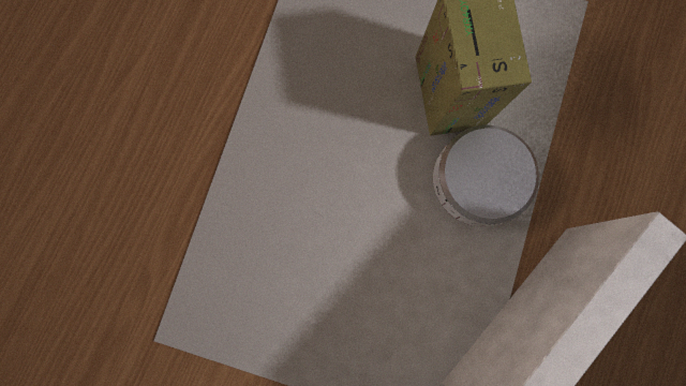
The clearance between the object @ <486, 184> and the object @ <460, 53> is 0.4 centimetres.
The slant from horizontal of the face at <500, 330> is 90°.
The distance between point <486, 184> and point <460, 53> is 12.2 centimetres.
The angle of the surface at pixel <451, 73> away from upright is 0°.
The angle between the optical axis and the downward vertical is 9°.
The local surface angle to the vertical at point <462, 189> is 90°.
